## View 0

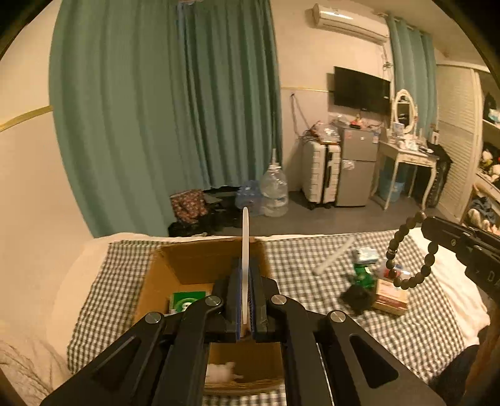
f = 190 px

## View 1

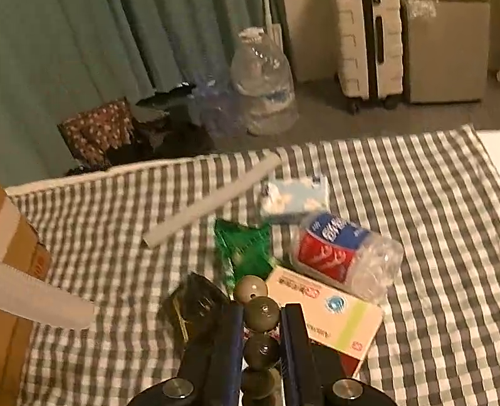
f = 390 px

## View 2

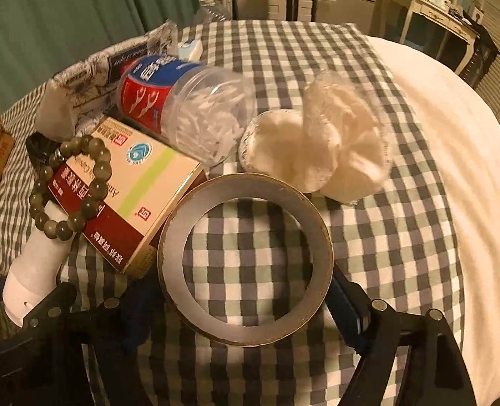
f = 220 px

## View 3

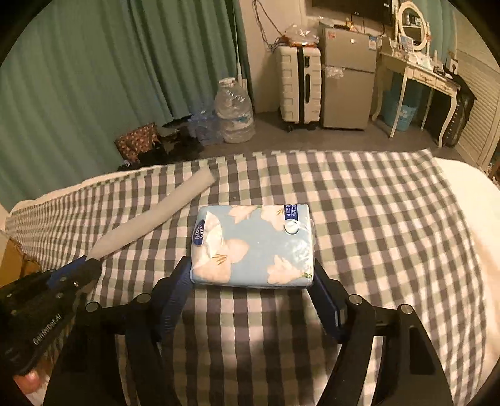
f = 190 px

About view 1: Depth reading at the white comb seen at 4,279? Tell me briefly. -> It's about 0.181 m away.
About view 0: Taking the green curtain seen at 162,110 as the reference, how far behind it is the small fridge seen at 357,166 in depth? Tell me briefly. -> 0.248 m.
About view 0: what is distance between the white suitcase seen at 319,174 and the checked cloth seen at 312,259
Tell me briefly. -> Close to 1.267 m.
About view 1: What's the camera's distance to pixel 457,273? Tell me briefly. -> Roughly 0.312 m.
